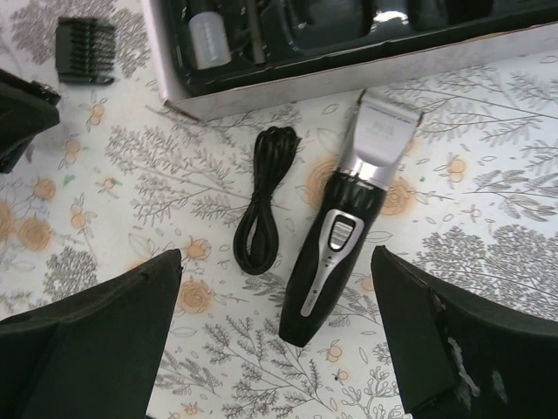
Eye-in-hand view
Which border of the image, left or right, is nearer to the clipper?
right

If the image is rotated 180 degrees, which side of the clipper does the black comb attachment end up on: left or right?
right

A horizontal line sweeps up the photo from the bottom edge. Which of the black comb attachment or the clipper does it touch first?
the clipper

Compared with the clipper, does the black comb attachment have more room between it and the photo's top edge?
no

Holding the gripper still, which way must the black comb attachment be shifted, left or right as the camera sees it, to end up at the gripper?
right

